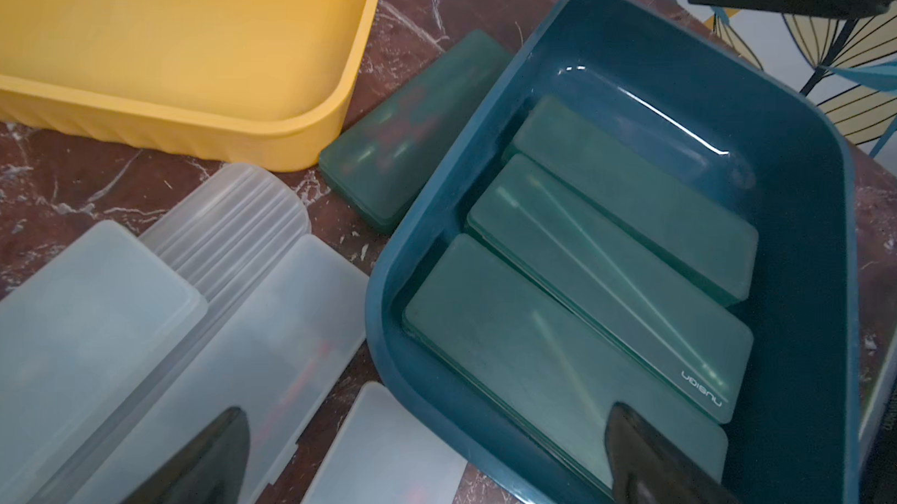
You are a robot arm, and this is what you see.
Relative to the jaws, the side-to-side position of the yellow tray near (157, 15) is 228mm to the left.
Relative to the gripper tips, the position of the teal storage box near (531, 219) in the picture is higher.
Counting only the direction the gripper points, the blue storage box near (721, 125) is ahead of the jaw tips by 277mm.
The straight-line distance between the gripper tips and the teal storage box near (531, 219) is 186mm.
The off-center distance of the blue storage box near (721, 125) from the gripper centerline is 276mm to the right.
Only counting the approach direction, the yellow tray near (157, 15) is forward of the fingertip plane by 288mm.
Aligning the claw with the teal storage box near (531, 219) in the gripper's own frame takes 75mm to the right and 35mm down.
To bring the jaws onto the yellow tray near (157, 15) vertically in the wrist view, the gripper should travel 84mm up.
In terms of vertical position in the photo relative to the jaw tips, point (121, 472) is further down.
